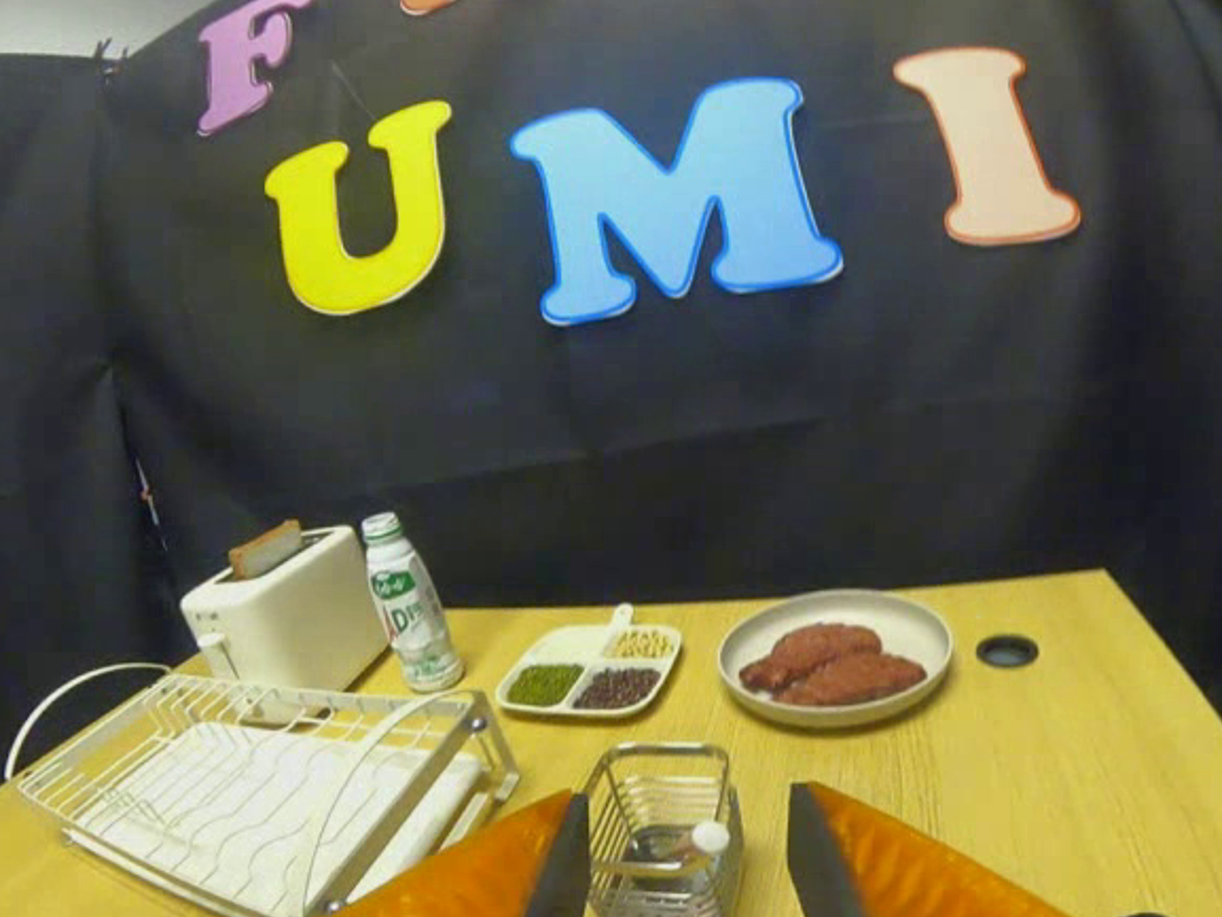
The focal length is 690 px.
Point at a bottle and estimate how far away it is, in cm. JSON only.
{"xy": [403, 591], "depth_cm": 59.6}
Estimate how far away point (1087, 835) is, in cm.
31.9
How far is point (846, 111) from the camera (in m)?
0.642
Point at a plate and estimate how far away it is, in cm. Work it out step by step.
Location: (911, 630)
Endpoints: (719, 658), (949, 658)
Size in pixels = 949 - 719 = 230 px
True size: about 20.1 cm
Distance = focal length * true size / size in pixels = 690 * 20.1 / 230 = 60.3 cm
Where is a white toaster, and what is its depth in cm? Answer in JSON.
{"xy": [291, 634], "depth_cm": 56.7}
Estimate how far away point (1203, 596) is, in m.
0.713
